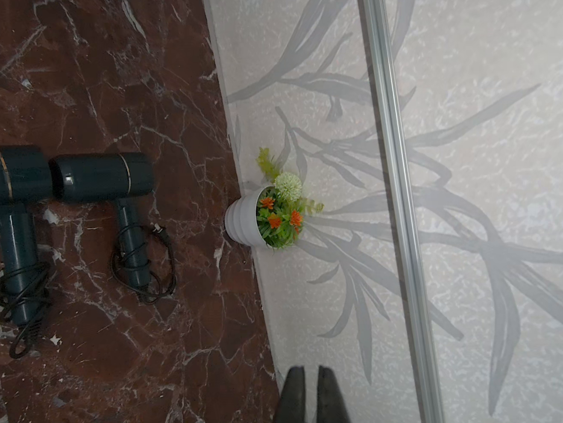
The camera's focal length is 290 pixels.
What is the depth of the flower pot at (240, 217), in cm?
58.0
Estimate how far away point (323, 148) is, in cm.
61.7
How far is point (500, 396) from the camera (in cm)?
50.3
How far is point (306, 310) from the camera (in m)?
0.707
